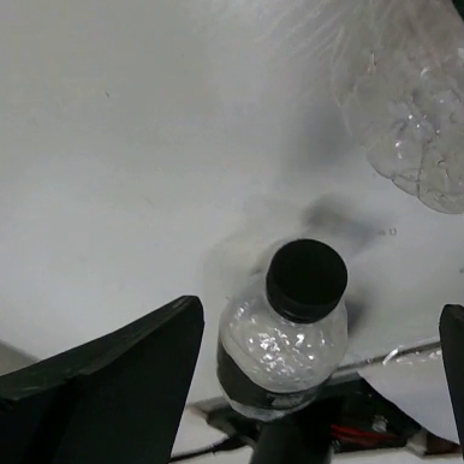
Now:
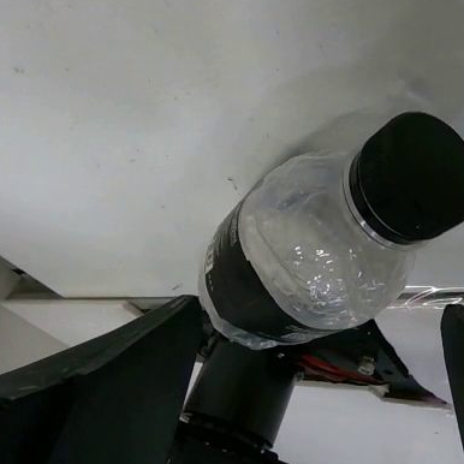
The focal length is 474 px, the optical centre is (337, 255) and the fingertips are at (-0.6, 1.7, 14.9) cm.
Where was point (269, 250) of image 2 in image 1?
[237, 346]
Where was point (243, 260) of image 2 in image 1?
[226, 355]
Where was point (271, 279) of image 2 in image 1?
[244, 365]
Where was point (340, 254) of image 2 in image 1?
[276, 338]
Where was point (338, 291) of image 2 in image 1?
[284, 364]
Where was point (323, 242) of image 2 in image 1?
[264, 333]
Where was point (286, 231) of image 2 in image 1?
[243, 331]
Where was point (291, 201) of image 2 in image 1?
[243, 310]
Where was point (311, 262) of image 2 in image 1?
[260, 347]
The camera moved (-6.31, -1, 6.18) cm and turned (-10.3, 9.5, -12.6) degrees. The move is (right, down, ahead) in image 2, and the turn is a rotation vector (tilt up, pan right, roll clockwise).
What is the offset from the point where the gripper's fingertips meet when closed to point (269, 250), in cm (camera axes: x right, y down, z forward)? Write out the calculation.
In image 1: (237, 346)
Lens distortion: small
Corrected for the turn = (237, 346) rotated by (10.3, -9.5, 12.6) degrees = (145, 229)
Shift in x = 145 - 269 = -124 px
Pixels from centre = 145 - 337 = -192 px
Depth = (focal length * move right - pixels from centre * move ahead) / shift = (474 * (-6.31) - (-192) * 6.18) / (-124) = (-2990.94 - (-1186.56)) / (-124) = -1804.38 / (-124) = 14.6 cm
Right of the camera = (x - centre x) * depth / focal length = (269 - 337) * 14.6 / 474 = -2.1 cm
Down from the camera = (y - centre y) * depth / focal length = (250 - 255) * 14.6 / 474 = -0.2 cm
From the fingertips = (right, down, depth) - fingertips = (-2.1, -0.2, 14.6) - (-0.6, 1.7, 14.9) = (-1.5, -1.9, -0.3) cm
Would closing now pinch that exact spot? maybe
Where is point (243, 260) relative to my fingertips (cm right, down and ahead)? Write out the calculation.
In image 1: (226, 355)
Lens distortion: small
Corrected for the turn = (226, 355) rotated by (10.3, -9.5, 12.6) degrees = (131, 236)
Shift in x = 131 - 243 = -112 px
Pixels from centre = 131 - 337 = -206 px
Depth = (focal length * move right - pixels from centre * move ahead) / shift = (474 * (-6.31) - (-206) * 6.18) / (-112) = (-2990.94 - (-1273.08)) / (-112) = -1717.86 / (-112) = 15.3 cm
Right of the camera = (x - centre x) * depth / focal length = (243 - 337) * 15.3 / 474 = -3.0 cm
Down from the camera = (y - centre y) * depth / focal length = (260 - 255) * 15.3 / 474 = 0.2 cm
From the fingertips = (right, down, depth) - fingertips = (-3.0, 0.2, 15.3) - (-0.6, 1.7, 14.9) = (-2.4, -1.5, 0.4) cm
Would closing now pinch that exact spot? maybe
